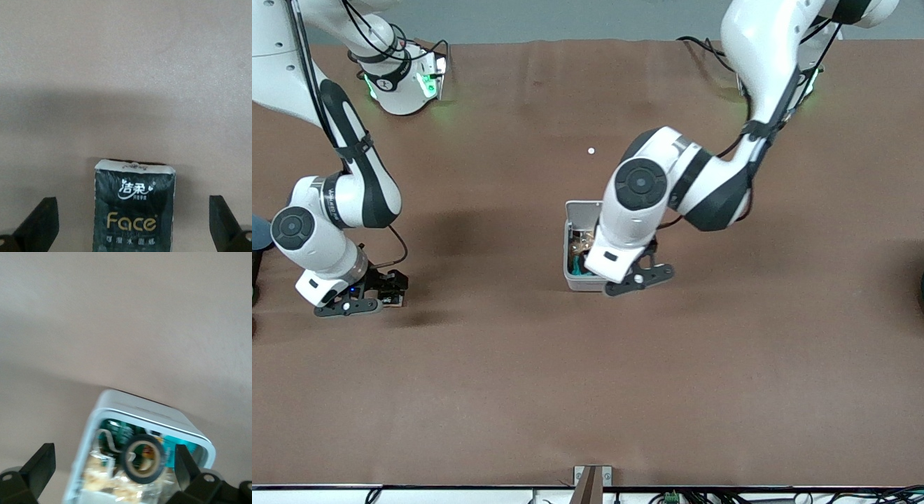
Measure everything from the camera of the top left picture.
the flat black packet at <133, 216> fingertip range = 1.0 cm
